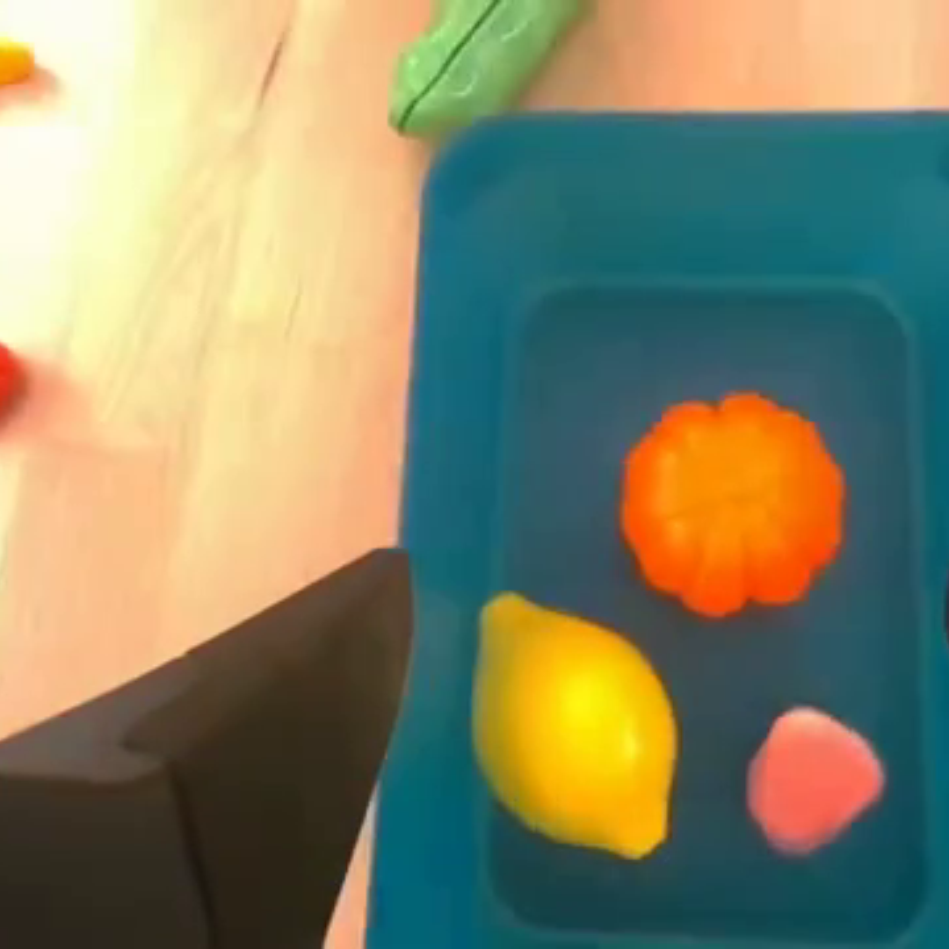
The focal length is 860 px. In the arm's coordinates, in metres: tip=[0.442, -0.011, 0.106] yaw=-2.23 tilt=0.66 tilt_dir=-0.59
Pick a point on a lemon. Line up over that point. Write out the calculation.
Lemon: pixel (575, 726)
Spot straight below the gripper: (659, 672)
Error right in the image ≈ -0.018 m
Error up in the image ≈ -0.011 m
Image right, in the arm's axes = (cos(yaw), sin(yaw)) = (cos(-2.23), sin(-2.23)) = (-0.612, -0.790)
Image up, in the arm's axes = (-sin(yaw), cos(yaw)) = (0.790, -0.612)
Move = error right * image right + error up * image up = -0.018 * (-0.612, -0.790) + (-0.011) * (0.790, -0.612) = (0.002, 0.021) m
Target = tip + move = (0.442, -0.011) + (0.002, 0.021) = (0.444, 0.010) m
Length of the move = sqrt(0.002^2 + 0.021^2) = 0.021 m
Lined up to begin with (within 0.02 m)? 0.021 >= 0.02, so no
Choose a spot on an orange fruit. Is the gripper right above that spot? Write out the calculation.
Orange fruit: pixel (731, 502)
Spot straight below the gripper: (659, 672)
Error right in the image ≈ 0.016 m
Error up in the image ≈ 0.036 m
Image right, in the arm's axes = (cos(yaw), sin(yaw)) = (cos(-2.23), sin(-2.23)) = (-0.612, -0.790)
Image up, in the arm's axes = (-sin(yaw), cos(yaw)) = (0.790, -0.612)
Move = error right * image right + error up * image up = 0.016 * (-0.612, -0.790) + 0.036 * (0.790, -0.612) = (0.019, -0.035) m
Target = tip + move = (0.442, -0.011) + (0.019, -0.035) = (0.461, -0.046) m
Length of the move = sqrt(0.019^2 + (-0.035)^2) = 0.040 m
Lined up (within 0.02 m)? 0.040 >= 0.02, so no
